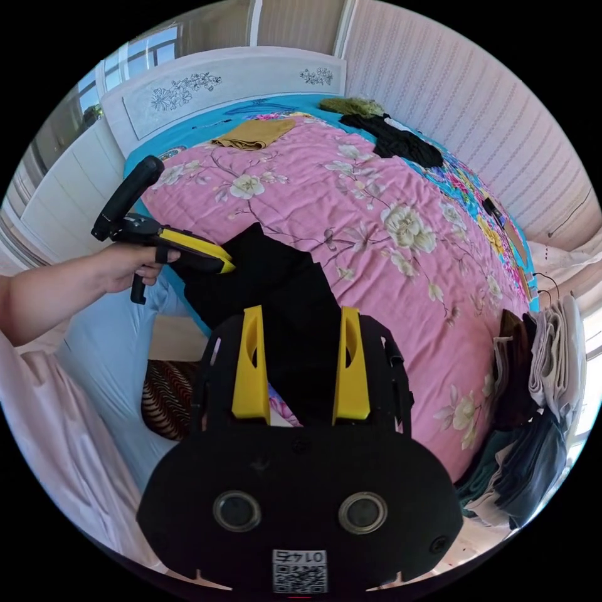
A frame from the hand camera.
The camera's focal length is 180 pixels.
### In the actual world, point (359, 165) is how far from point (352, 219)?
About 29.4 cm

### How far into the scene is point (382, 182), counting from the camera?
About 44.5 cm

### Need depth of point (352, 219) from the camera.
About 37.8 cm

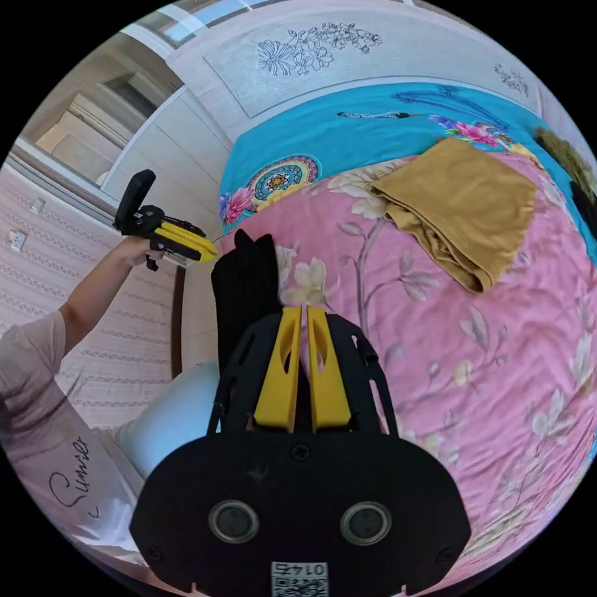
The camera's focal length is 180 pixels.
### In the actual world, point (437, 363) is how far from point (393, 216)?
About 20.5 cm

### How far into the scene is point (323, 400), counting from the camera?
About 6.3 cm

### Need depth of point (393, 216) from the camera.
About 23.1 cm

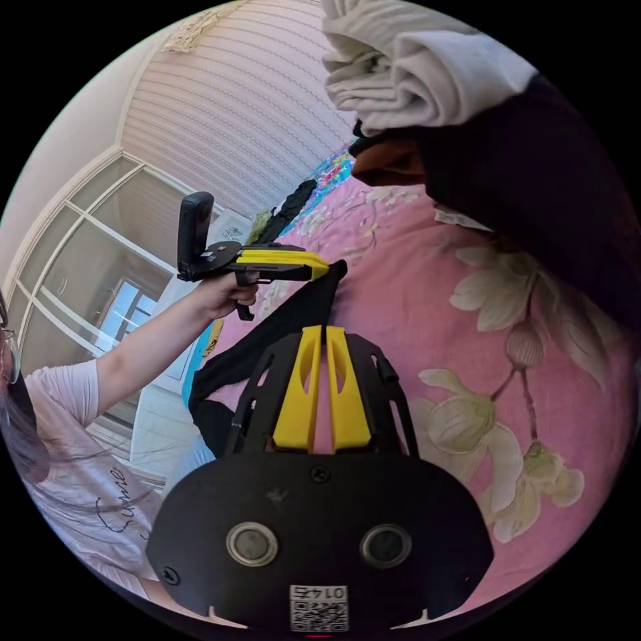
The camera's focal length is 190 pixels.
### In the actual world, point (437, 350) is how far from point (352, 195)?
About 46.1 cm

### How far into the scene is point (235, 257), counting from the camera?
About 20.9 cm

### Need depth of point (408, 282) from the camera.
About 18.8 cm

